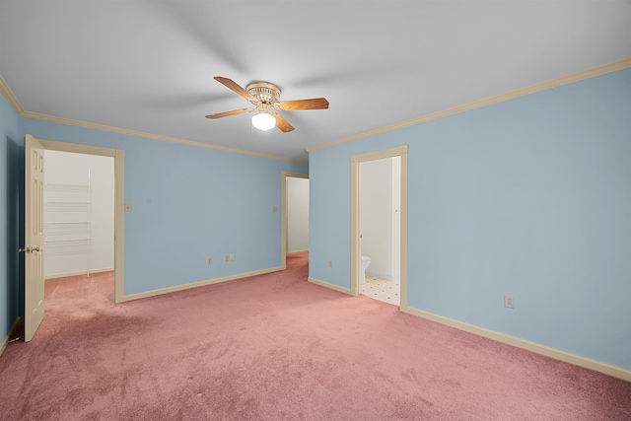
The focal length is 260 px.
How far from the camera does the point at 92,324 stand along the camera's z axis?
2941 millimetres

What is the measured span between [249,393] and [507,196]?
279 cm

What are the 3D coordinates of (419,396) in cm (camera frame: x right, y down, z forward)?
(72, 128, 180)

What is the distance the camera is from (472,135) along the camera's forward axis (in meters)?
2.74

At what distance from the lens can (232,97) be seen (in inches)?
100

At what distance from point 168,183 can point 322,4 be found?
141 inches

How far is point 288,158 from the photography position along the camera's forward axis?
217 inches

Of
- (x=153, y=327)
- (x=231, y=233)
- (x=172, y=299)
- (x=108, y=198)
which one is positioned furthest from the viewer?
(x=108, y=198)

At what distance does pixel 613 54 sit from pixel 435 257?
216 centimetres

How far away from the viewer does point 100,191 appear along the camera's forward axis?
18.2ft

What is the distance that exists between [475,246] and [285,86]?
8.07ft

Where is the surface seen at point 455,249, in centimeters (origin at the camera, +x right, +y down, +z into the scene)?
(153, 43, 286)

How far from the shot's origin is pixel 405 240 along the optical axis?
3.27 metres

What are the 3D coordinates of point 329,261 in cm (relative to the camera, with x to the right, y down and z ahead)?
(24, 85, 434)

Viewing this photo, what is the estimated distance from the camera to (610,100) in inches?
80.0

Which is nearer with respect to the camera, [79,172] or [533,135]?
[533,135]

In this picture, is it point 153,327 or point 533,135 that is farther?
point 153,327

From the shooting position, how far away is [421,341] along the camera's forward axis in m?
2.55

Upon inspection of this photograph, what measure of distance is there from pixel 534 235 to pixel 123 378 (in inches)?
143

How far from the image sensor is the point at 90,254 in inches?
212

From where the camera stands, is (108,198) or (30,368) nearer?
(30,368)

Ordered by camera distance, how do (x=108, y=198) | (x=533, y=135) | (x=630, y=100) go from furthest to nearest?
(x=108, y=198), (x=533, y=135), (x=630, y=100)

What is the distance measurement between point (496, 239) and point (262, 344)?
8.20ft
